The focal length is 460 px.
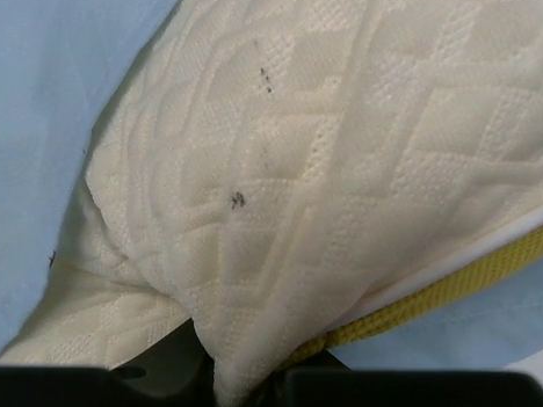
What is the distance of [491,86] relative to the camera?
0.079 metres

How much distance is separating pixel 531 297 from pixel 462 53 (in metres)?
0.161

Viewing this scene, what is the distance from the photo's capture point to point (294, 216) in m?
0.079

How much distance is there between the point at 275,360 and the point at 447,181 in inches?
1.69

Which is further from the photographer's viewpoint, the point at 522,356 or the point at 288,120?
the point at 522,356

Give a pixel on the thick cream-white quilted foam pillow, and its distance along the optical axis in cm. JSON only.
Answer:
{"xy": [384, 129], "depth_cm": 7.9}

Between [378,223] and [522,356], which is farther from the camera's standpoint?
[522,356]

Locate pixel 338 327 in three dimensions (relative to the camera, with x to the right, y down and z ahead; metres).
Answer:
(0.012, 0.023, 0.083)

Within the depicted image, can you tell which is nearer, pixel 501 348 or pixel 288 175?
pixel 288 175

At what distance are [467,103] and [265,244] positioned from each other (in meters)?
0.042

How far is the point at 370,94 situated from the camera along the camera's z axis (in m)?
0.082

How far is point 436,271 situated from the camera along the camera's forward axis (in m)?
0.080

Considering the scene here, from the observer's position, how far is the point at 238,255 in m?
0.082

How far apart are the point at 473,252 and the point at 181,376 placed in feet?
0.180

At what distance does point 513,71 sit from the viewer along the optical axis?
0.079 metres

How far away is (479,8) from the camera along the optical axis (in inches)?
3.26

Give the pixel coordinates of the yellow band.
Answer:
(477, 285)

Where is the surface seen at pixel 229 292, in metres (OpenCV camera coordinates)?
(-0.008, 0.016, 0.082)

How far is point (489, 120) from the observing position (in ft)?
0.255
